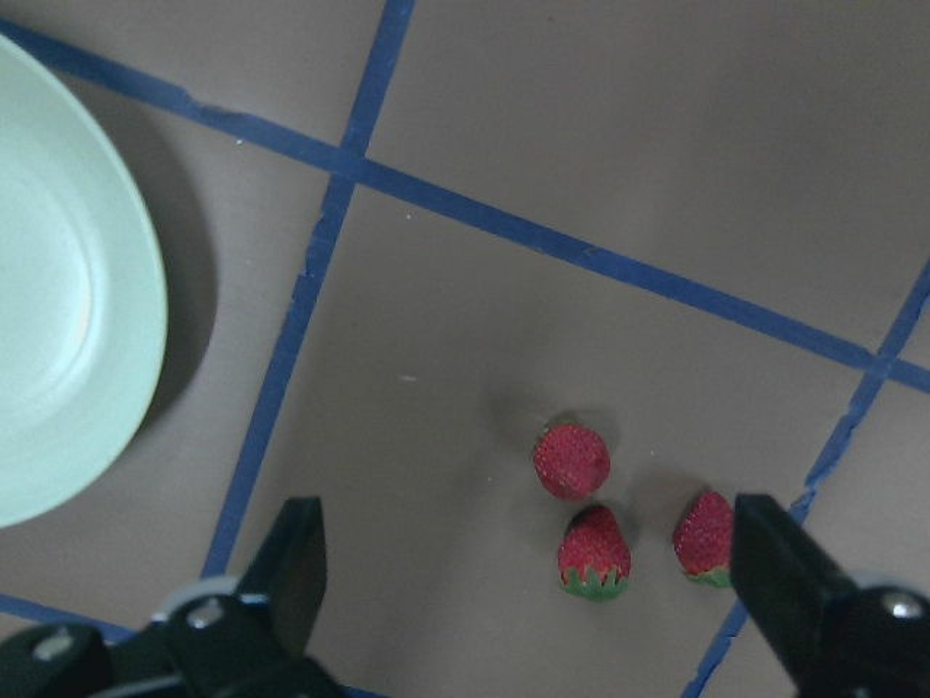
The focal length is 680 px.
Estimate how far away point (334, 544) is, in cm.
30.4
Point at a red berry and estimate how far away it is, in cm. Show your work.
Location: (570, 457)
Edges: (544, 434), (598, 488)
Apparent size = √((598 - 544)² + (488 - 434)²) = 76 px
Real size ≈ 3.0 cm
Distance = focal length · real size / apparent size = 680 · 3.0 / 76 = 26.8 cm
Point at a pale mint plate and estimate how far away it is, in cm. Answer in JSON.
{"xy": [82, 277], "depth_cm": 26.0}
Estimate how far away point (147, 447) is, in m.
0.287
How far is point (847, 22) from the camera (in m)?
0.252
